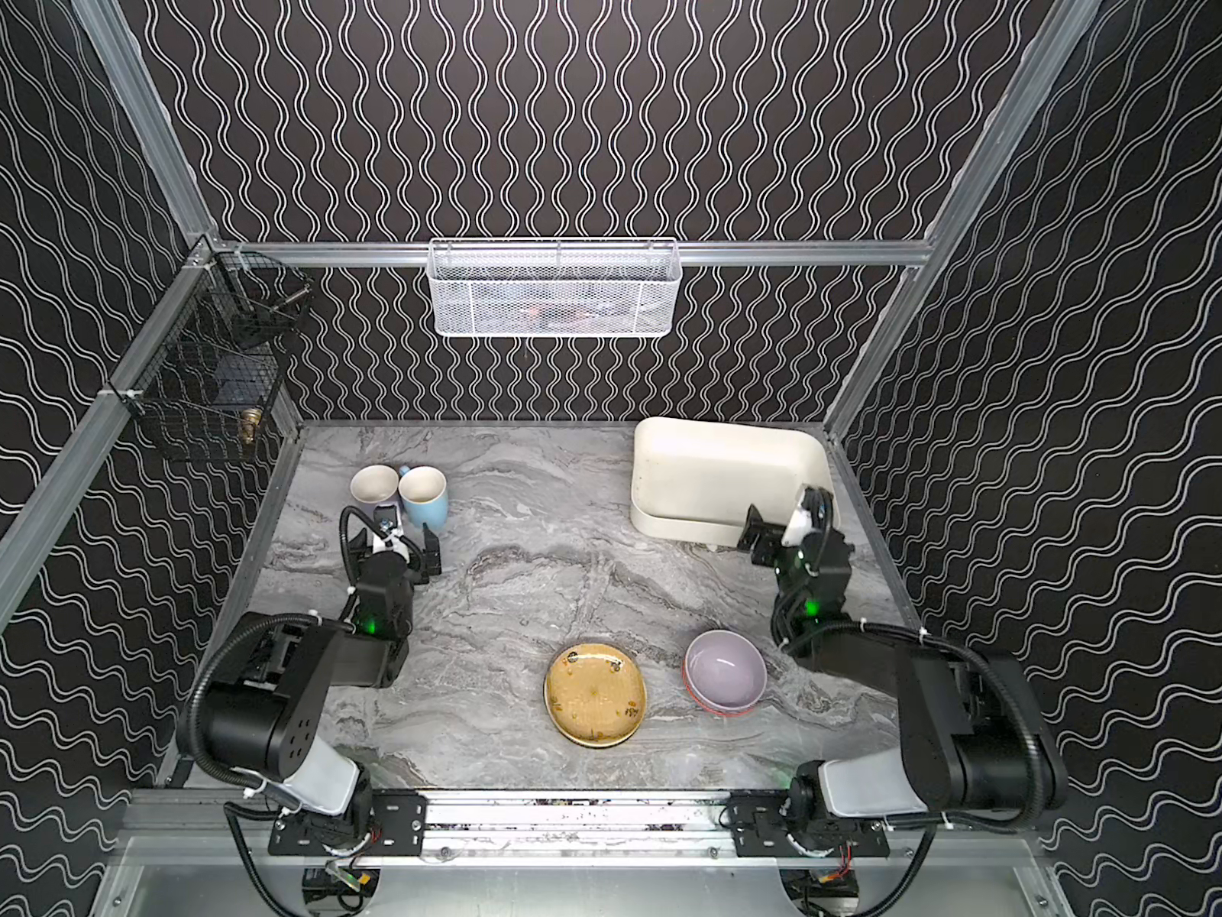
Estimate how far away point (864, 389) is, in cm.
115.5
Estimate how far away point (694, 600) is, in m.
0.973
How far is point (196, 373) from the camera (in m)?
0.935
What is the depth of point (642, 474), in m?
1.140
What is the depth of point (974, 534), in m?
0.859
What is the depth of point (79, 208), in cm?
68.4
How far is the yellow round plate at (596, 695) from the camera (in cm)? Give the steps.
Actual size ≈ 15.2 cm
Endpoints: (552, 722), (639, 668)
Apparent size = √((639 − 552)² + (722 − 668)²) = 102 px
Focal length ≈ 570 px
Distance = focal length × actual size ÷ apparent size = 570 × 15.2 ÷ 102 = 84.9 cm
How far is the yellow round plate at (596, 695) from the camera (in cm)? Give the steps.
Actual size ≈ 14.5 cm
Endpoints: (568, 651), (623, 739)
Apparent size = √((623 − 568)² + (739 − 651)²) = 104 px
Distance = focal length × actual size ÷ apparent size = 570 × 14.5 ÷ 104 = 79.5 cm
